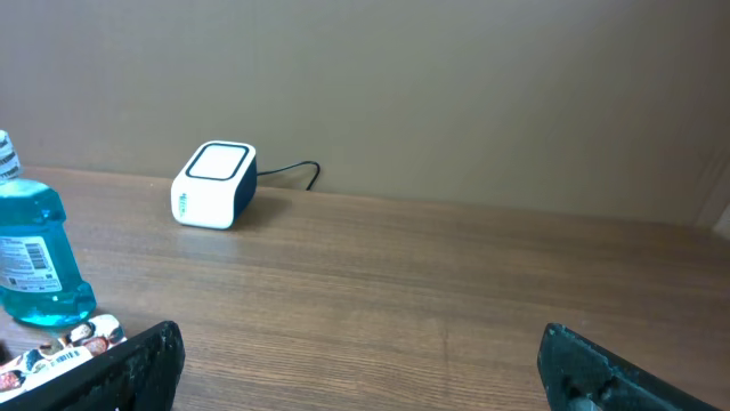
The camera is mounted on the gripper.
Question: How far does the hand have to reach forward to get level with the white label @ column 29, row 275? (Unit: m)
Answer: ~0.180 m

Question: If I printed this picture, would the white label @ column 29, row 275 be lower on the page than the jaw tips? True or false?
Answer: false

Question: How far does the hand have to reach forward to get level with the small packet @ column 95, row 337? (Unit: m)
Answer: ~0.150 m

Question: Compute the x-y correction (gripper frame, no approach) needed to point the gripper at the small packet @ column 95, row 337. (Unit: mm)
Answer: left: 215 mm / down: 148 mm

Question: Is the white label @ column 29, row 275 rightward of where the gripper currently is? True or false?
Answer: false

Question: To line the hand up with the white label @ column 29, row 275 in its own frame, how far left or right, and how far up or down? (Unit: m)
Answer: left: 0.279 m / down: 0.110 m

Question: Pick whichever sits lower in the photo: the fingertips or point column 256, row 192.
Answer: the fingertips

